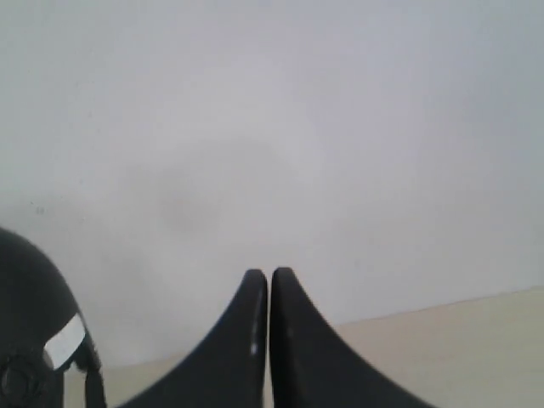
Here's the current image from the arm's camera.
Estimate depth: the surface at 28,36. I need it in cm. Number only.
60.4
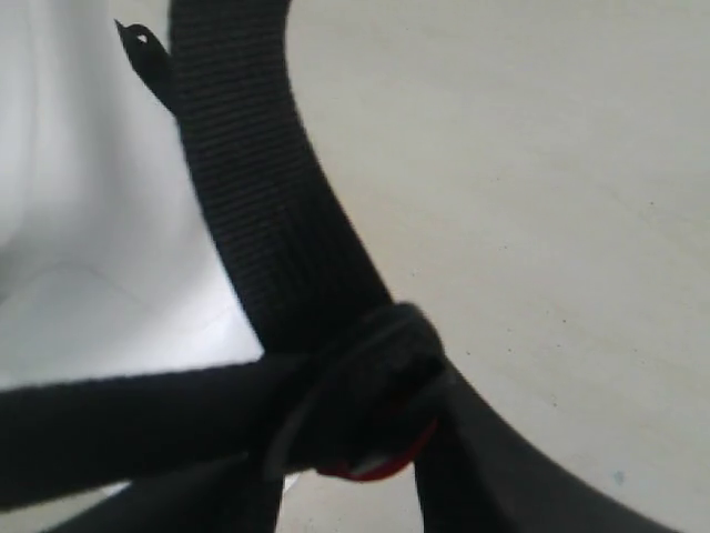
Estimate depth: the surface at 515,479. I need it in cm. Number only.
7.0
